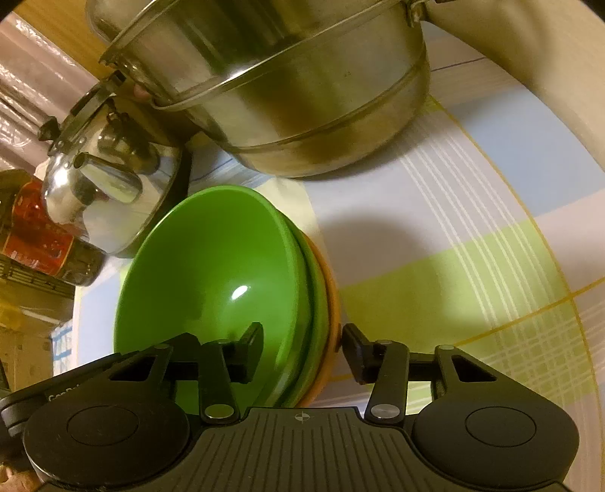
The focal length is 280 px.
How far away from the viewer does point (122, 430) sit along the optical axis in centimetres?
4.3

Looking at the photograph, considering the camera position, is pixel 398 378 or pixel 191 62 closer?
pixel 398 378

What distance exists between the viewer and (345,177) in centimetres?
26.4

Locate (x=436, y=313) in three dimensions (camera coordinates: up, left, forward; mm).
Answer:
(-38, -99, 187)

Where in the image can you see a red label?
(42, 235)

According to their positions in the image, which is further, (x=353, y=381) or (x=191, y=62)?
(x=353, y=381)

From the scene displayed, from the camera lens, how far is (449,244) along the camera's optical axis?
0.199 m

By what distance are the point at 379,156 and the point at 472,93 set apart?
0.141 m

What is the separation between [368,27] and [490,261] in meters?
0.188

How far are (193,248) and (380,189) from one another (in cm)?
16.7

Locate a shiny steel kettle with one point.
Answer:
(102,189)

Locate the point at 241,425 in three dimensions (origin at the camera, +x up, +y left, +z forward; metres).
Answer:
(-0.035, 0.013, 0.052)

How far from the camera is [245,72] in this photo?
148 mm

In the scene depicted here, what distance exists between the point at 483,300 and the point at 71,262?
1.951ft

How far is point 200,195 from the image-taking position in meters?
0.152

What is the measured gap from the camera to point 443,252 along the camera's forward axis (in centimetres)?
20.0

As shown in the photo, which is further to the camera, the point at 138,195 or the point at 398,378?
the point at 138,195

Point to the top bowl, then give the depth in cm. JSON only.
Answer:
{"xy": [212, 273], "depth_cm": 18.3}

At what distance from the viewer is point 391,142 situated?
25.4 cm

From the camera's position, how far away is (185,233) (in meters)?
0.168
